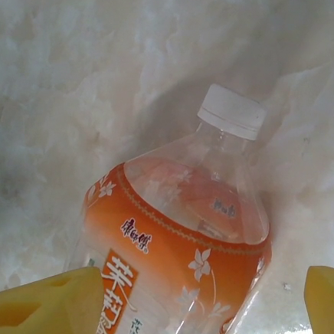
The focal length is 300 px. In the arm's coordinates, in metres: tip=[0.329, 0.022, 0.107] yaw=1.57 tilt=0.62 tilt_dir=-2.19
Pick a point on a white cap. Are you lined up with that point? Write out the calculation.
White cap: pixel (232, 111)
Spot straight below the gripper: (256, 237)
Error right in the image ≈ -0.034 m
Error up in the image ≈ 0.060 m
Image right, in the arm's axes = (cos(yaw), sin(yaw)) = (cos(1.57), sin(1.57)) = (0.001, 1.000)
Image up, in the arm's axes = (-sin(yaw), cos(yaw)) = (-1.000, 0.001)
Move = error right · image right + error up · image up = -0.034 · (0.001, 1.000) + 0.060 · (-1.000, 0.001) = (-0.060, -0.034) m
New position = tip + move = (0.329, 0.022) + (-0.060, -0.034) = (0.269, -0.012) m
Distance to move = √((-0.060)² + (-0.034)²) = 0.069 m
Lined up (within 0.02 m)? 0.069 ≥ 0.02, so no
